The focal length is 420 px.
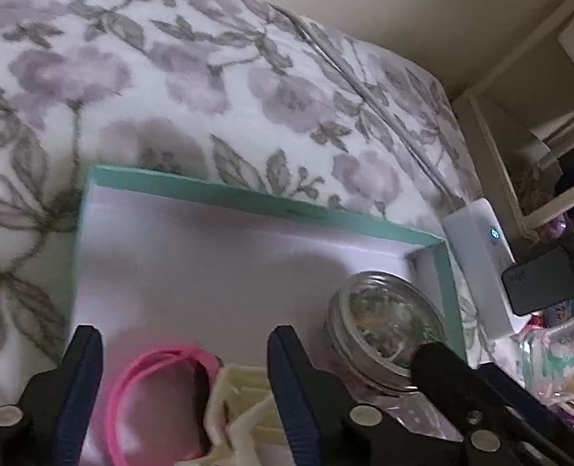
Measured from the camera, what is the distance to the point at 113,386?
0.155m

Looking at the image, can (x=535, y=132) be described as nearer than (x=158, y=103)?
No

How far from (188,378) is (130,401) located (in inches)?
1.11

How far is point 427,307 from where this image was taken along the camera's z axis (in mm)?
222

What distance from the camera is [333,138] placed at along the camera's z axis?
30.2 cm

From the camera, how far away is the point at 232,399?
5.88 inches

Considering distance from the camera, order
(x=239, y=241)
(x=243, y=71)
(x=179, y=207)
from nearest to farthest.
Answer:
(x=179, y=207), (x=239, y=241), (x=243, y=71)

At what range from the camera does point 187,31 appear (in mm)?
272

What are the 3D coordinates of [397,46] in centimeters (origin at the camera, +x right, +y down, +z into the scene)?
(13.9, -21.1, 44.7)

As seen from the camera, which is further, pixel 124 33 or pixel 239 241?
pixel 124 33

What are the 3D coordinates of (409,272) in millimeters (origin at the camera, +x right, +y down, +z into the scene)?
(87, 27, 290)

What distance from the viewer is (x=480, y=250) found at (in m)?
0.324

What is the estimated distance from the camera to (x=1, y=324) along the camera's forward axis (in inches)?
5.52

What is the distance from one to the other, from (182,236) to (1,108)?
0.387 ft

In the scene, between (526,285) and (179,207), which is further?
(526,285)

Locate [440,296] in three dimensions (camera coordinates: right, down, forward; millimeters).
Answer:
(106, 42, 273)

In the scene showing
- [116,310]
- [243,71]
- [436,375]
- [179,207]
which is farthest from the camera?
[243,71]

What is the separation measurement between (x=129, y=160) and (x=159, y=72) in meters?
0.072

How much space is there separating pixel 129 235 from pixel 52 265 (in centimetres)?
3.9

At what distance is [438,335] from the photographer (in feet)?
0.686

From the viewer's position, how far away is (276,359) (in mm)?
114

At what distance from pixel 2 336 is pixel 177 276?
85mm

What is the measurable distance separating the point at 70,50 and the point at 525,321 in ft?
1.314
